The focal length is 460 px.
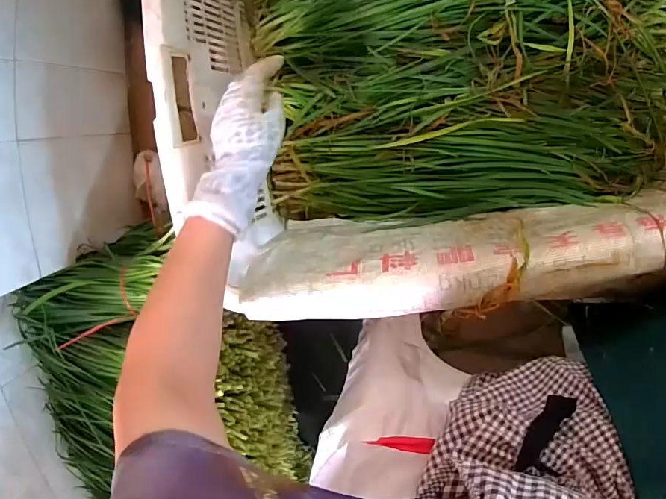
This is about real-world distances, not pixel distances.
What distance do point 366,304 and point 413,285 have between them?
0.156 ft

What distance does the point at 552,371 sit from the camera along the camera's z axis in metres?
0.462

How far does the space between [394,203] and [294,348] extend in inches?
17.68

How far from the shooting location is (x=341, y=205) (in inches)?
25.31

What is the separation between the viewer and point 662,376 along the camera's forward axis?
36.6 centimetres

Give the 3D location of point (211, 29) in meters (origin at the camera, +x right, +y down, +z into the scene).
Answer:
(-0.162, -0.276, 0.524)

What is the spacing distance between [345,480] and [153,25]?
485 mm

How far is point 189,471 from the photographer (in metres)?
0.220

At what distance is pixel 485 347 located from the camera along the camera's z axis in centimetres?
76.0

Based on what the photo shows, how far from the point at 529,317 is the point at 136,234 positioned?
70.0cm

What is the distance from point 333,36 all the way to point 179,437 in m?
0.526

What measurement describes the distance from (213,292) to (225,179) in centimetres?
10.0

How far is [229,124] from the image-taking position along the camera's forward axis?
42.6cm

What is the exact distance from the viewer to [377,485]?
37.5 centimetres

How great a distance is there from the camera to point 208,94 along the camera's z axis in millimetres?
519

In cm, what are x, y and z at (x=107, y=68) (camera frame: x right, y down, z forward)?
(-43.8, -33.6, 74.8)

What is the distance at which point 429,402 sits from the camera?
502 mm

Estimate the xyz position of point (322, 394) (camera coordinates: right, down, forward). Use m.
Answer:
(-0.026, 0.287, 0.884)
